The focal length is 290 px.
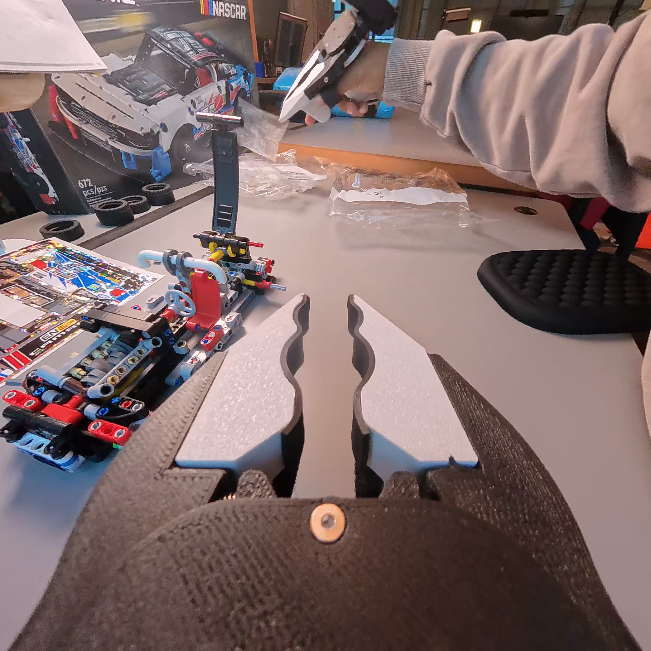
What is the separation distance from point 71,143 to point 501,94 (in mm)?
558

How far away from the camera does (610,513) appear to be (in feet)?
0.51

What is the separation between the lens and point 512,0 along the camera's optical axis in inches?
170.95

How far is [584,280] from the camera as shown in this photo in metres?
0.29

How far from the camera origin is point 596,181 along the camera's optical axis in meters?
0.33

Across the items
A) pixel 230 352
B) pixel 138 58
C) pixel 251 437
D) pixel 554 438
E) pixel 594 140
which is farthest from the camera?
pixel 138 58

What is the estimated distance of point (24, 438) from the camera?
0.538 feet

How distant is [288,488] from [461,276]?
28.4cm

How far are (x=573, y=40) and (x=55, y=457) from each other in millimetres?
592

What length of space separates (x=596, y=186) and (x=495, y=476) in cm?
43.9

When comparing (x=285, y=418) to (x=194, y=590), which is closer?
(x=194, y=590)

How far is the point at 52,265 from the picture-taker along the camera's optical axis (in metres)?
0.32

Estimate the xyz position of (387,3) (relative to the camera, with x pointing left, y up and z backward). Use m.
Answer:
(-0.076, 0.391, -0.349)

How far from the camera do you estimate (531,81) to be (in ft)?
1.09

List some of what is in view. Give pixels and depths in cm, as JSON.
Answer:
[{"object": "partly built lego car chassis", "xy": [142, 338], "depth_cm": 19.5}, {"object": "shiny sticker sheet", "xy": [49, 290], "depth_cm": 29.0}, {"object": "grey table", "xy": [414, 316], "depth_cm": 27.7}]

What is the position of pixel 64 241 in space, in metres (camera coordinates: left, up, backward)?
(0.311, 0.100, -0.349)

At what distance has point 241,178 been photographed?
0.48m

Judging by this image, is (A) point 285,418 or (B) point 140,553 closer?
(B) point 140,553
